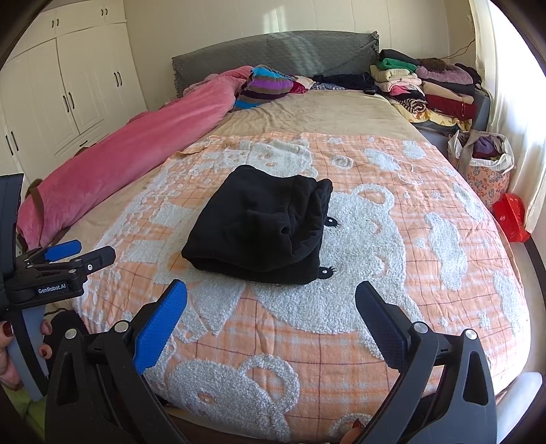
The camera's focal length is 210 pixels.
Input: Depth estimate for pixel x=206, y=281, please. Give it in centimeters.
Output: Pixel x=206, y=281 appears at a camera distance of 30.1 cm.
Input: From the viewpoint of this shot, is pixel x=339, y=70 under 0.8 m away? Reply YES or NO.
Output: NO
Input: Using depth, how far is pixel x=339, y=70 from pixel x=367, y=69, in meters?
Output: The distance from pixel x=339, y=70 to pixel x=367, y=69 is 0.272 m.
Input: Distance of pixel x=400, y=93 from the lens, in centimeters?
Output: In camera coordinates, pixel x=400, y=93 has a depth of 111.4 cm.
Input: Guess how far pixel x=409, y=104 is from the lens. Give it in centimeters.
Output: Pixel x=409, y=104 sits 109.5 cm from the camera.
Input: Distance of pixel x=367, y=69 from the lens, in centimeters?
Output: The range from the camera to pixel x=367, y=69 is 139.4 cm.
